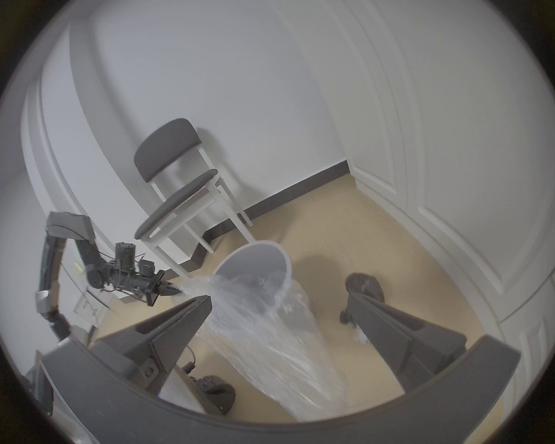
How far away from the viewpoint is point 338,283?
0.433 metres

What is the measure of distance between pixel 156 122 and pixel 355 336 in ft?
4.371

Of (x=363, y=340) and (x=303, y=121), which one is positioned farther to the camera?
(x=303, y=121)

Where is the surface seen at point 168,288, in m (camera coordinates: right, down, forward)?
(-0.275, 0.166, 0.305)

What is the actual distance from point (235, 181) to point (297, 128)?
0.490 m

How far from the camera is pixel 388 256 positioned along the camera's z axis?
15.94 inches

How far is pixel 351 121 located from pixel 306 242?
512 mm

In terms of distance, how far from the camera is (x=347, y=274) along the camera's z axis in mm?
438

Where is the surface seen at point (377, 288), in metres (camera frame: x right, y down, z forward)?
(0.192, 0.126, 0.237)

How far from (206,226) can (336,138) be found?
3.510 ft

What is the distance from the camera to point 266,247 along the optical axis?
0.365 m

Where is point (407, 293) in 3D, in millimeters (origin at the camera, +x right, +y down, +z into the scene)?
(350, 190, 297)

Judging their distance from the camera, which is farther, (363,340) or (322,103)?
(322,103)

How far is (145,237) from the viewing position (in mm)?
438

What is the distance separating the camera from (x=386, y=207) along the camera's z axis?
20.32 inches

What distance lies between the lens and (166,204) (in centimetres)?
43.0

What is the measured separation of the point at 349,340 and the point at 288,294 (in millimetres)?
250

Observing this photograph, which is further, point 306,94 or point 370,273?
point 306,94

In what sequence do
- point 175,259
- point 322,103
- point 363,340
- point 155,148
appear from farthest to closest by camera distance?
point 175,259 → point 322,103 → point 155,148 → point 363,340

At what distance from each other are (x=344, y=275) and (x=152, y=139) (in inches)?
42.15

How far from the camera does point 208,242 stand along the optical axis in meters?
1.074

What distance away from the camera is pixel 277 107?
0.686m

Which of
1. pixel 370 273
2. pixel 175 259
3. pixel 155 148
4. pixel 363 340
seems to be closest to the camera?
pixel 363 340
